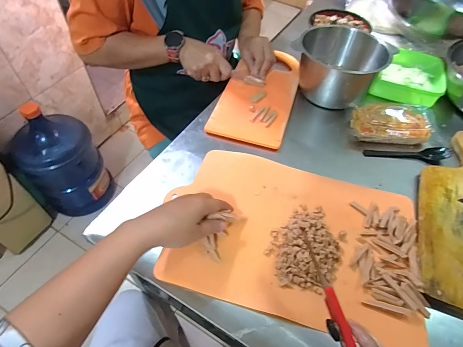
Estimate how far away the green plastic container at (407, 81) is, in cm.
65.3
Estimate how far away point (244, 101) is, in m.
0.610
